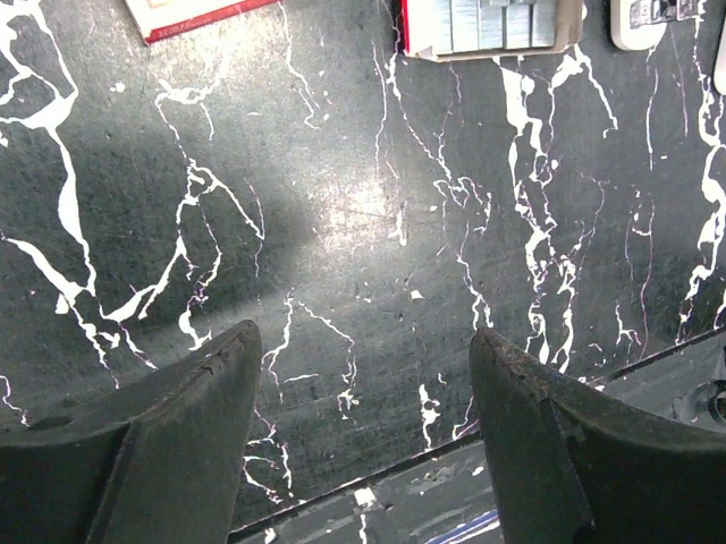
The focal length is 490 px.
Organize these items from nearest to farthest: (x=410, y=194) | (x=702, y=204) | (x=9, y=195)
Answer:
(x=9, y=195)
(x=410, y=194)
(x=702, y=204)

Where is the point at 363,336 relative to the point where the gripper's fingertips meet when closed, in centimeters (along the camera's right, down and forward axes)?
(0.0, 1.2, 8.9)

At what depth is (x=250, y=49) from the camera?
184 mm

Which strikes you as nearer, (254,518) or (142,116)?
(142,116)

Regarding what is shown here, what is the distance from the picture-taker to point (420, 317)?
0.812 feet

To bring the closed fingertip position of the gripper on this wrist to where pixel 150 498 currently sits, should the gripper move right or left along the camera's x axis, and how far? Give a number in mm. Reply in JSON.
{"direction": "left", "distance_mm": 33}

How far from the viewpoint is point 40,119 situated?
166 mm

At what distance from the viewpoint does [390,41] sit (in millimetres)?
202

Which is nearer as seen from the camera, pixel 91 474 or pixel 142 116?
pixel 91 474

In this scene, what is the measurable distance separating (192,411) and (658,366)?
34.1cm

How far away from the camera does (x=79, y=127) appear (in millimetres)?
171

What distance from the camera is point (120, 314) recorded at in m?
0.19

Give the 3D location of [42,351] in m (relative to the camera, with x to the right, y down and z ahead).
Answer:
(-0.123, 0.031, 0.188)

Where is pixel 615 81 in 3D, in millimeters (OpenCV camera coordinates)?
(130, -98, 249)

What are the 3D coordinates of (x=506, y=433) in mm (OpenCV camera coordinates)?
(32, 36, 107)

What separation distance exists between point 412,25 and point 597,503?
185 millimetres

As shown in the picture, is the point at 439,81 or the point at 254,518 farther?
the point at 254,518

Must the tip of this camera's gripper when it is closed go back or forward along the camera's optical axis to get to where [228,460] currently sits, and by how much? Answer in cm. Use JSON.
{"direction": "back", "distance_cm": 3.2}

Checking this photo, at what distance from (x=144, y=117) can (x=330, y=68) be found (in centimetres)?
7.3

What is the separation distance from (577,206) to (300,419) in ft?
0.60

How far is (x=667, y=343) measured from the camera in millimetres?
329

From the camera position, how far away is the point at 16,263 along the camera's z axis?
176 millimetres

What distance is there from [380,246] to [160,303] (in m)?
0.10

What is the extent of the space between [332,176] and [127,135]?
3.12 inches

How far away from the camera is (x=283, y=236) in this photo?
0.21 metres

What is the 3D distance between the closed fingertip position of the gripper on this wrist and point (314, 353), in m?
0.09

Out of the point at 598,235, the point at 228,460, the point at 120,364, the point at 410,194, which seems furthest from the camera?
the point at 598,235
